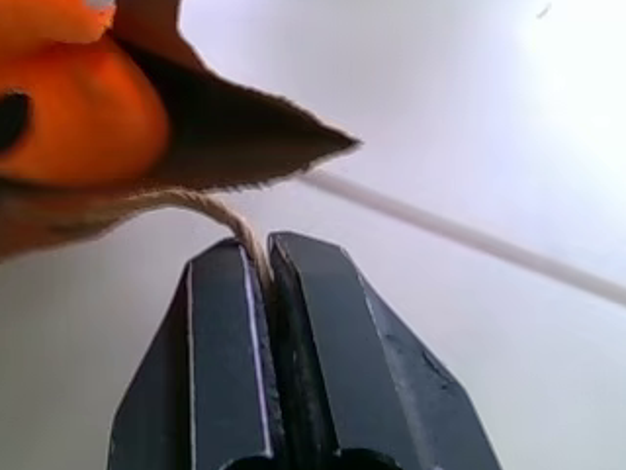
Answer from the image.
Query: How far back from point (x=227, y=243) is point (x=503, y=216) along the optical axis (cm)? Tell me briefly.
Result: 15.9 centimetres.
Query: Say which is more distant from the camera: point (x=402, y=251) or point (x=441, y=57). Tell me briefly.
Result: Point (x=441, y=57) is further away.
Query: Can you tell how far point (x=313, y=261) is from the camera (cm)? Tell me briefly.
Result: Somewhere near 8.6 centimetres.
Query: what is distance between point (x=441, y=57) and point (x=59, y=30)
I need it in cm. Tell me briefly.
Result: Just about 21.1 centimetres.
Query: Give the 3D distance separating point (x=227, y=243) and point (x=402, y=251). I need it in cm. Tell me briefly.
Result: Roughly 14.7 centimetres.
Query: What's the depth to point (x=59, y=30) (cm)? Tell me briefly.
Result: Maybe 11.7 centimetres.
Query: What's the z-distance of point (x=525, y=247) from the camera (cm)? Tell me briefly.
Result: Point (x=525, y=247) sits about 25.1 centimetres away.
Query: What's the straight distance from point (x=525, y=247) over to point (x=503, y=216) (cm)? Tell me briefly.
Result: Approximately 1.3 centimetres.
